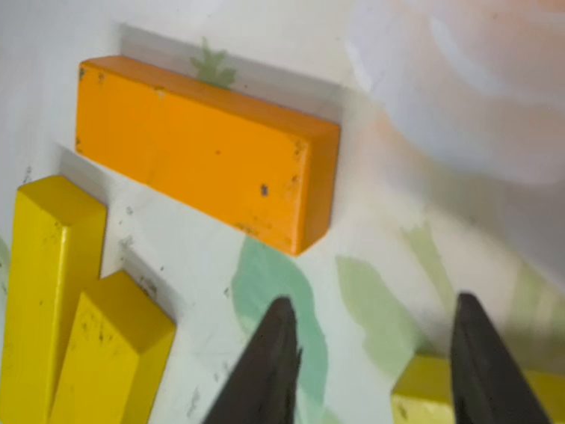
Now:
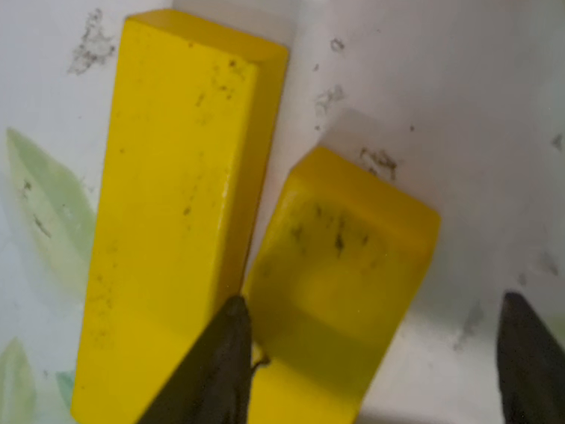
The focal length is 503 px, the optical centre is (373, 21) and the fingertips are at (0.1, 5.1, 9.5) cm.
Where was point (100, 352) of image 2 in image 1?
[8, 378]
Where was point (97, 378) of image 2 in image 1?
[9, 396]
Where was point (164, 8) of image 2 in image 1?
[53, 175]
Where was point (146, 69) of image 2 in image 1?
[22, 219]
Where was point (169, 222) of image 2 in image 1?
[33, 308]
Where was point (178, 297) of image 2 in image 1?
[40, 352]
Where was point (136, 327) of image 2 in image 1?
[24, 366]
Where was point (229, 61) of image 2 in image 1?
[54, 222]
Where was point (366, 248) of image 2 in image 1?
[111, 343]
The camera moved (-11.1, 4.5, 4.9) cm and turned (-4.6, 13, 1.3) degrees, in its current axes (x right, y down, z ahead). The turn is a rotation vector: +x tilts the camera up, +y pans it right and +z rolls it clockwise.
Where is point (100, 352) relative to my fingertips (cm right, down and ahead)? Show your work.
Same point in image 1: (8, 378)
Lens distortion: small
With the camera's turn undone = (8, 378) rotated by (4.6, -13, -1.3) degrees = (-162, 400)
Disparity in x = -162 - 100 = -262 px
Pixels from centre = -162 - 373 = -535 px
Depth = (focal length * move right - pixels from centre * move ahead) / disparity = (503 * (-11.1) - (-535) * 4.9) / (-262) = (-5583.3 - (-2621.5)) / (-262) = -2961.8 / (-262) = 11.3 cm
Right of the camera: about -6.1 cm
Down from the camera: about 6.9 cm
Offset = (right, down, depth) - fingertips = (-6.1, 6.9, 11.3) - (0.1, 5.1, 9.5) = (-6.2, 1.8, 1.8) cm
Between the fingers? no
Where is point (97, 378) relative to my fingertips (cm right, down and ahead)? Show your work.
Same point in image 1: (9, 396)
Lens distortion: small
With the camera's turn undone = (9, 396) rotated by (4.6, -13, -1.3) degrees = (-159, 419)
Disparity in x = -159 - 97 = -256 px
Pixels from centre = -159 - 373 = -532 px
Depth = (focal length * move right - pixels from centre * move ahead) / disparity = (503 * (-11.1) - (-532) * 4.9) / (-256) = (-5583.3 - (-2606.8)) / (-256) = -2976.5 / (-256) = 11.6 cm
Right of the camera: about -6.4 cm
Down from the camera: about 7.7 cm
Offset = (right, down, depth) - fingertips = (-6.4, 7.7, 11.6) - (0.1, 5.1, 9.5) = (-6.5, 2.6, 2.1) cm
Between the fingers? no
